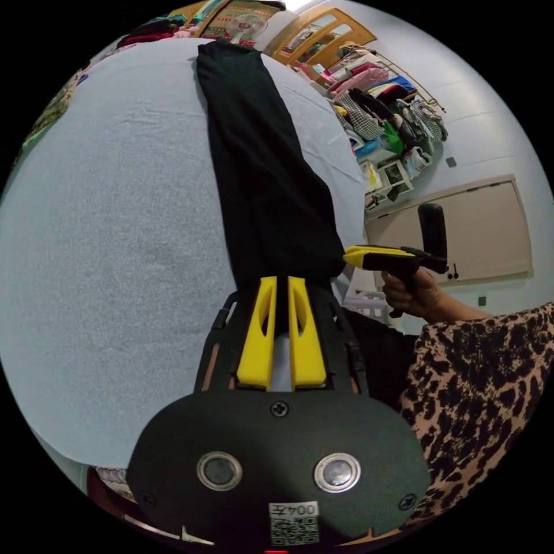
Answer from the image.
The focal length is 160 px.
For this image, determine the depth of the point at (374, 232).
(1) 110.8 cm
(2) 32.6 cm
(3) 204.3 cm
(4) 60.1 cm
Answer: 3
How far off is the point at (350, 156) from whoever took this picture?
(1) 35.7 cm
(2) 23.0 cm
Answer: 1
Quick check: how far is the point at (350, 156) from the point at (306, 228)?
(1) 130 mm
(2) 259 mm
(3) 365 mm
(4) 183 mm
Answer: 3
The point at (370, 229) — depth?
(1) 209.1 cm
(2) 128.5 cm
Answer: 1
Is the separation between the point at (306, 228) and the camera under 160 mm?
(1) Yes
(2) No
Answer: 2
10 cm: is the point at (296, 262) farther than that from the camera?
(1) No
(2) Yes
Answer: 2
